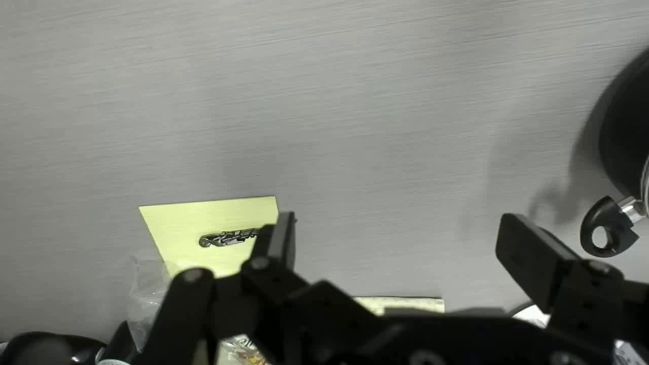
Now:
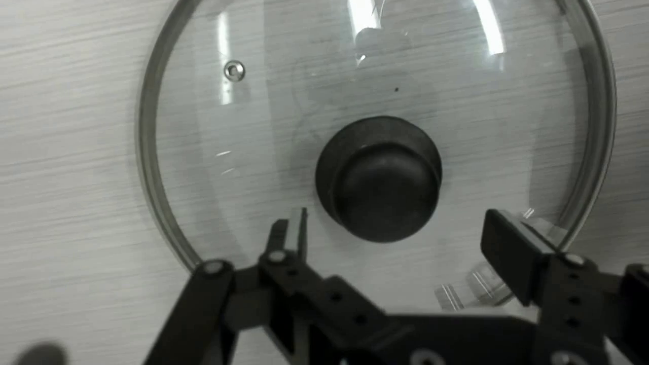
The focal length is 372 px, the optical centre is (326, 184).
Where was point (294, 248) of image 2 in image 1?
on the gripper
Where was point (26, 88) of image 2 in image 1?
[290, 57]
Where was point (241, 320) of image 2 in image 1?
on the gripper
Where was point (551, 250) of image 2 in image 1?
on the gripper
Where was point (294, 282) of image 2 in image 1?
on the gripper
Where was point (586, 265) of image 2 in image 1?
on the gripper
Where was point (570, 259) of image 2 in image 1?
on the gripper
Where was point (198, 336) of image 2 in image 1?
on the gripper
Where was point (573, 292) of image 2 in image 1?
on the gripper
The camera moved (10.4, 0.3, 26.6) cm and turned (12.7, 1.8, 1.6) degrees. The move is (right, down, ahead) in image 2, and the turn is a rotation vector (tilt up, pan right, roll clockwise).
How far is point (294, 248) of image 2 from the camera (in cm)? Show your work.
In image 1: it moves with the camera, so can't triangulate
Estimated depth ~ 12.5 cm
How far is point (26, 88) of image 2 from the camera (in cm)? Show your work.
In image 1: (290, 57)
Lens distortion: small
Corrected for the turn = (290, 57) rotated by (-12.7, -1.8, -1.6) degrees = (278, 145)
Parallax in x = 278 - 26 = 252 px
Pixels from centre = 278 - 326 = -48 px
Depth = (focal length * move right - pixels from centre * move ahead) / parallax = (372 * 10.4 - (-48) * 26.6) / 252 = (3868.8 - (-1276.8)) / 252 = 5145.6 / 252 = 20.4 cm
